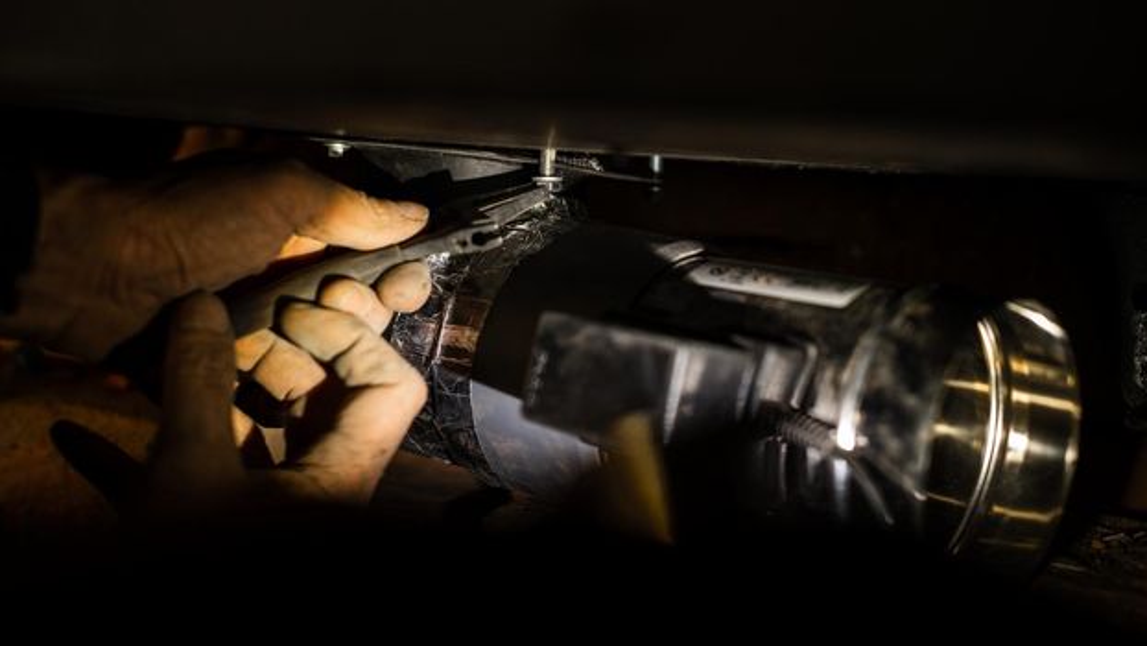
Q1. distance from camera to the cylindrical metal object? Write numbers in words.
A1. thirty-one centimetres

